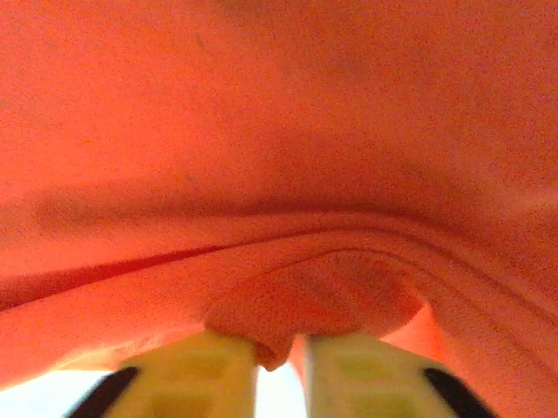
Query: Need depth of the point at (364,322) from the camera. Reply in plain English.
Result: The point at (364,322) is at a depth of 3.3 in.
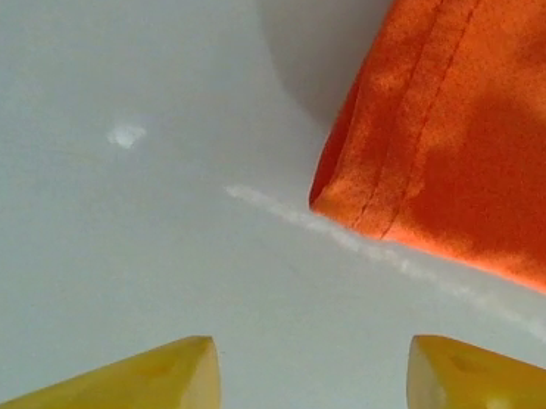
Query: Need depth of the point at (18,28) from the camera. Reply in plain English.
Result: The point at (18,28) is at a depth of 4.8 in.
